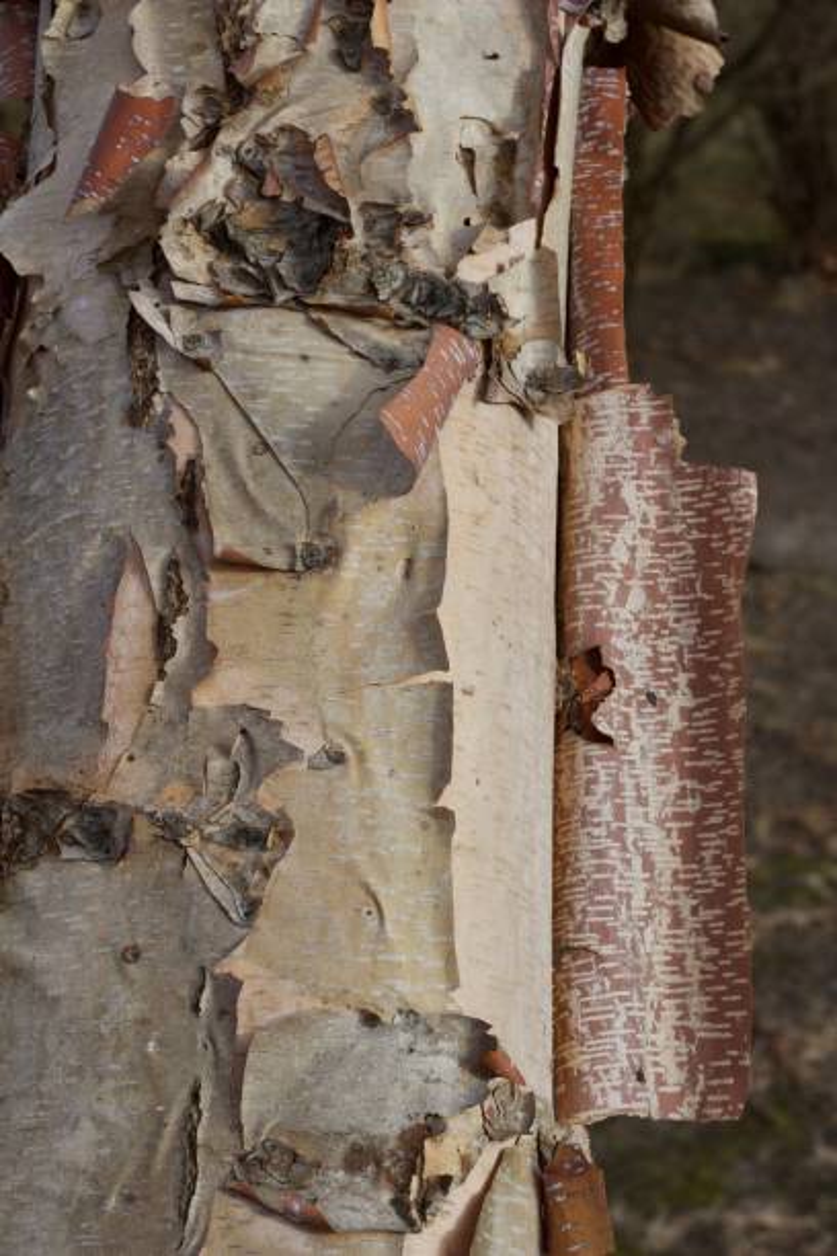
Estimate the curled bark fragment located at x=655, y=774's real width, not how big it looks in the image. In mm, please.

55 mm, roughly.

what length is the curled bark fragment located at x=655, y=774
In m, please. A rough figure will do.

My estimate is 0.22 m.

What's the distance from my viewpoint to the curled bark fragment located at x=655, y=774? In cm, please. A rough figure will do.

86 cm from the camera.

